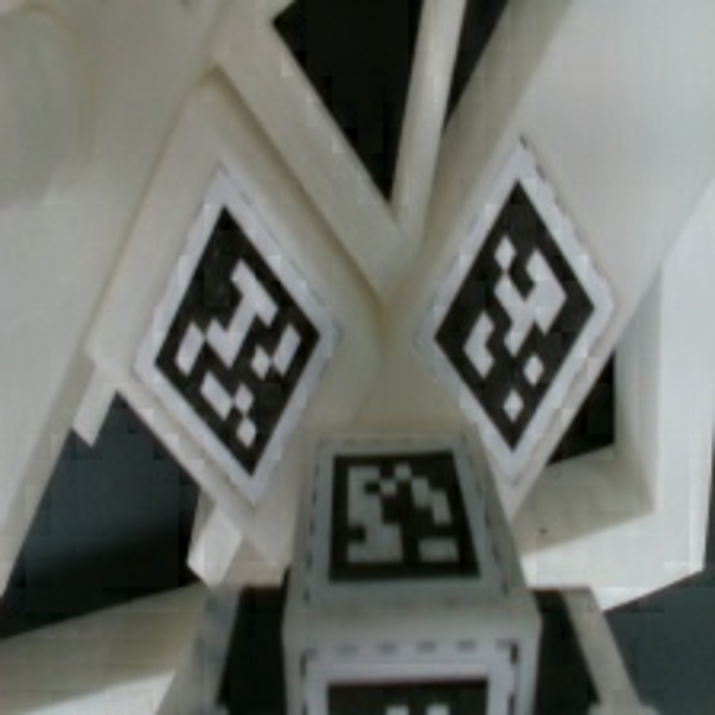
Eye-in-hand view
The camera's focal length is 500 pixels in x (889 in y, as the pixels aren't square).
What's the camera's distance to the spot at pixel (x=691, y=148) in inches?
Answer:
3.3
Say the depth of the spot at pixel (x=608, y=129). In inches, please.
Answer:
3.3
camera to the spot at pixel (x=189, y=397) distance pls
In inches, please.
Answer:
3.5
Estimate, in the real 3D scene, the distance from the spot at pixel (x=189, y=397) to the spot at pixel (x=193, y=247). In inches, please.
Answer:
0.6
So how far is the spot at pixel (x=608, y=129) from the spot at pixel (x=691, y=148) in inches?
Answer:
0.6
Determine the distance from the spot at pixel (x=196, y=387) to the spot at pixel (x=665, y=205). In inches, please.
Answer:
3.2
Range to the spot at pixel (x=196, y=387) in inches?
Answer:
3.4
